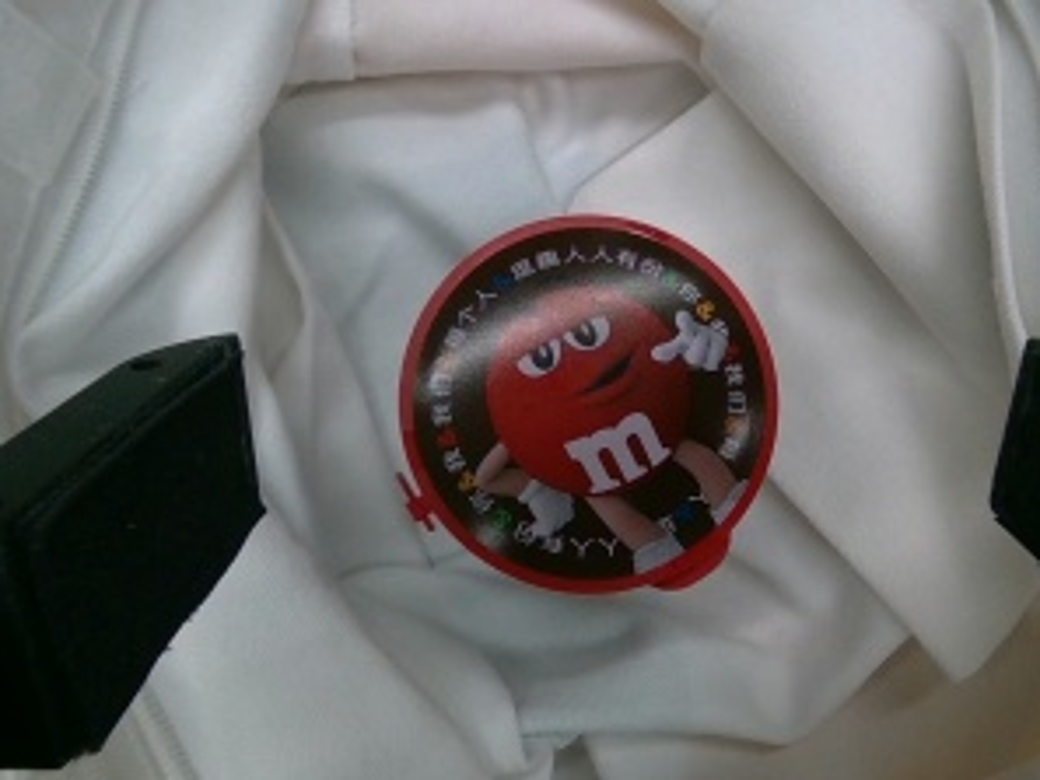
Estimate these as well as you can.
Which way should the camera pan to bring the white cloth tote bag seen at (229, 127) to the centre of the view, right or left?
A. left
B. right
A
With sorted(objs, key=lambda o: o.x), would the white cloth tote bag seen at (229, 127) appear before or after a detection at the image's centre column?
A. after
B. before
B
